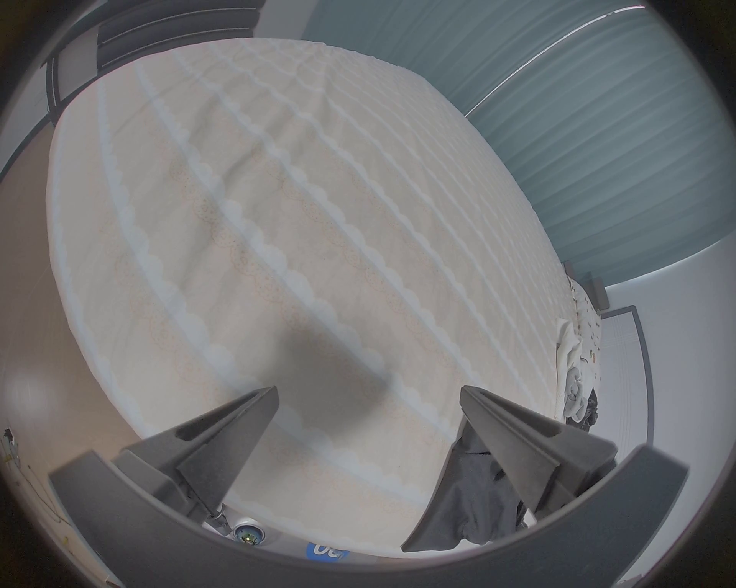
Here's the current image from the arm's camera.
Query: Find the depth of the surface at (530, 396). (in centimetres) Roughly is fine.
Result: 30 cm.
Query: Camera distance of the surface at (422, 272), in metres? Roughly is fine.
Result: 0.22 m.
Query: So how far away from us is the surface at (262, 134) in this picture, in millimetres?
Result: 163 mm.
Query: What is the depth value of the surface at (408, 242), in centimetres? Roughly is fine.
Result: 22 cm.
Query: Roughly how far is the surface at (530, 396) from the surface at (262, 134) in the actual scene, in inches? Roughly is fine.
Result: 24 in.
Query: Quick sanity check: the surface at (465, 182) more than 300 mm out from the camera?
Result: Yes.
